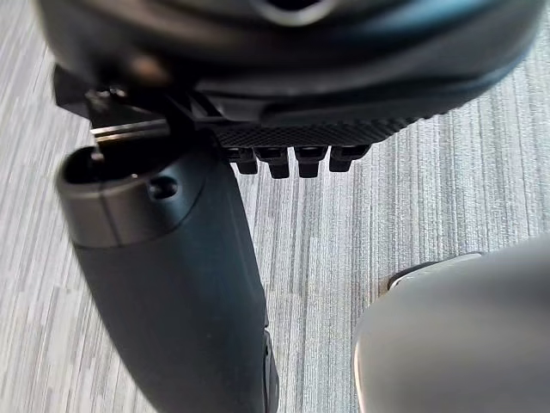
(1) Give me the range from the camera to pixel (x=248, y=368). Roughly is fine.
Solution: In camera coordinates, pixel (x=248, y=368) has a depth of 7cm.
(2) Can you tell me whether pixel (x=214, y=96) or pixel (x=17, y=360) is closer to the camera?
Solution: Between pixel (x=214, y=96) and pixel (x=17, y=360), the lens is nearest to pixel (x=214, y=96).
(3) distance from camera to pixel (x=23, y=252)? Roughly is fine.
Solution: The camera is separated from pixel (x=23, y=252) by 109cm.
